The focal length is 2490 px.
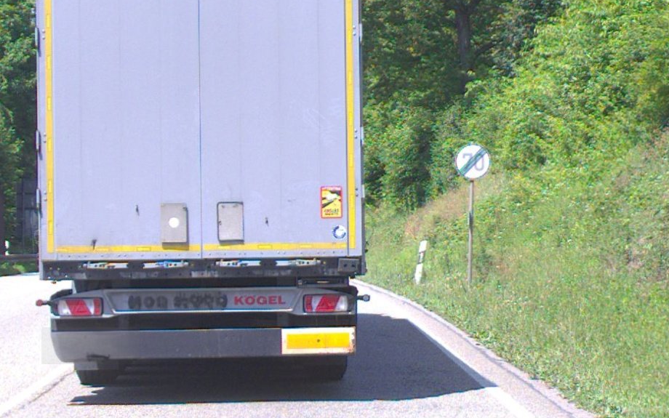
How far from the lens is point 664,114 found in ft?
143

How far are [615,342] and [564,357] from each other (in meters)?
1.27

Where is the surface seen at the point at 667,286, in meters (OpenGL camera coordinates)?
(4.03, -0.93, -30.09)

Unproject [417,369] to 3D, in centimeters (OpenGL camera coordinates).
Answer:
(77, -151, -2346)

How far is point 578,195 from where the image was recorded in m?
45.2

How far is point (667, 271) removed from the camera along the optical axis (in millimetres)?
31350

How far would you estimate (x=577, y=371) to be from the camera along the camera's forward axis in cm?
2191

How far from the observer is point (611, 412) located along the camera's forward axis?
17.8 m

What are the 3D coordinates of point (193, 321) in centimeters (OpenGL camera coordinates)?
(-113, -90, -2001)

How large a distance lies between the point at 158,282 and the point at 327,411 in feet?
11.2

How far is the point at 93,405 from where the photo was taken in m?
19.2

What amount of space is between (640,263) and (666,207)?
0.95 metres

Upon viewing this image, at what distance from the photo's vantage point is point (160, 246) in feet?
61.8

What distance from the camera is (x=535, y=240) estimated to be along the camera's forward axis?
44.5 m

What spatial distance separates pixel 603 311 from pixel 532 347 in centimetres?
523

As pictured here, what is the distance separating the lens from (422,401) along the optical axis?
1928 cm
